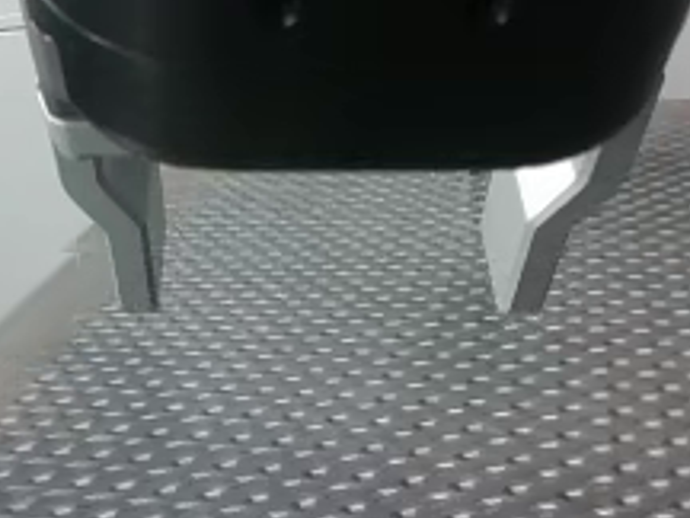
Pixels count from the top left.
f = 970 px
Operator: what is distance of the surface at [228, 247] to the camera
A) 30.3 cm B) 14.6 cm C) 63.0 cm D) 7.0 cm
Robot: C
Operator: dist the surface at [260, 292] to the surface at [20, 289]?
A) 122.2 cm B) 70.3 cm
Robot: A
Operator: how much behind the surface at [519, 513] is the surface at [659, 110]
A) 43.5 cm B) 78.5 cm
Robot: A
Operator: Is the surface at [20, 289] further away from the camera than the surface at [260, 292]?
A) Yes B) No
Robot: A
Operator: Say the depth of the surface at [394, 340].
A) 26.7 cm B) 50.0 cm
Robot: B
Operator: how far away is the surface at [426, 302] from the camera in this shot
A) 139.9 cm B) 225.9 cm C) 53.6 cm D) 86.6 cm
Robot: C
Operator: The surface at [228, 247] and the surface at [394, 340]: distance?
A) 17.2 cm B) 34.2 cm
Robot: A
